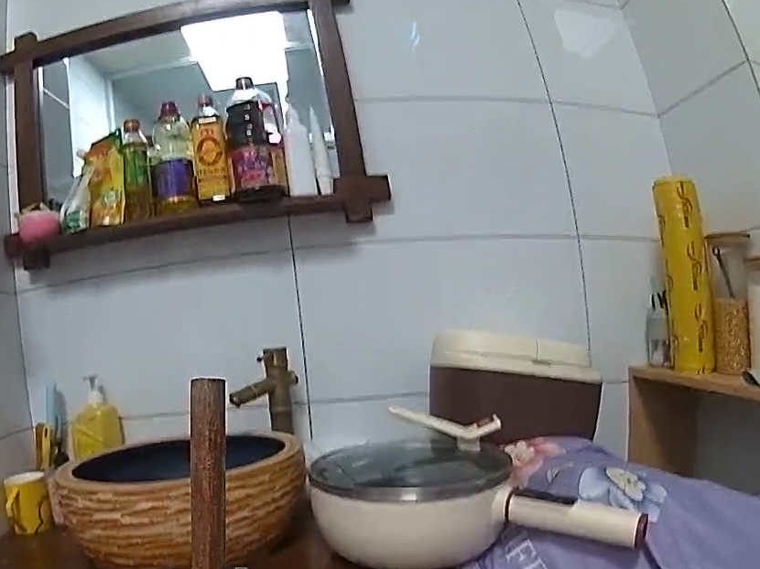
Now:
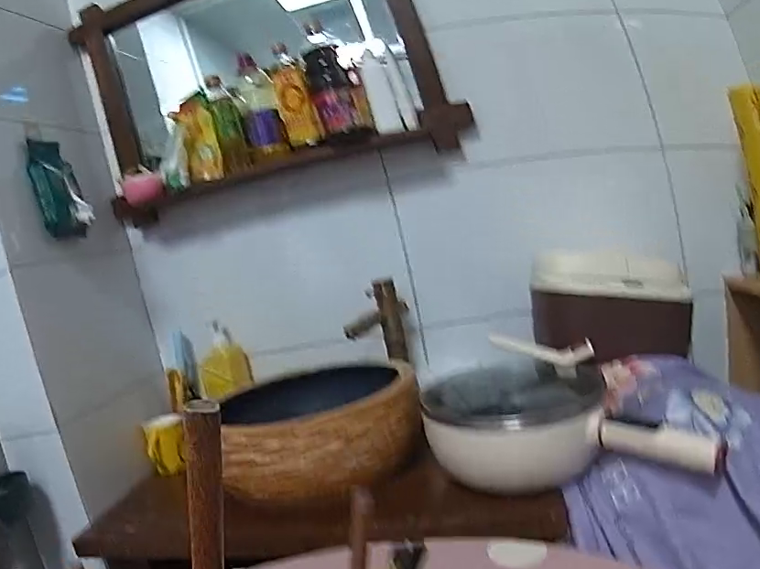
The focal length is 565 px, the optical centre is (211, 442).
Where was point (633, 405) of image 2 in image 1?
[541, 482]
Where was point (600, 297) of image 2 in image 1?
[509, 374]
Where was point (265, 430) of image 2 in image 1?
[136, 489]
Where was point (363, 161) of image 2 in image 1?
[269, 224]
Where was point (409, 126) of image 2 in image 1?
[324, 192]
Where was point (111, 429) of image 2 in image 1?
out of view
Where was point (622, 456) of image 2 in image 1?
[530, 531]
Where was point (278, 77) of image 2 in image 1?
[198, 128]
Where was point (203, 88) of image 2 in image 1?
[120, 131]
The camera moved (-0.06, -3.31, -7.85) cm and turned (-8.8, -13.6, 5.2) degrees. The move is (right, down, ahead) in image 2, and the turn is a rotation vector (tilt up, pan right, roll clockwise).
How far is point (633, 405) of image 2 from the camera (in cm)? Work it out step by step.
Match in image 1: (541, 482)
Lens distortion: too large to triangulate
Estimated depth: about 58.9 cm
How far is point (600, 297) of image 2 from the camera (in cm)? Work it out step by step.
Match in image 1: (509, 374)
Lens distortion: too large to triangulate
Estimated depth: about 68.5 cm
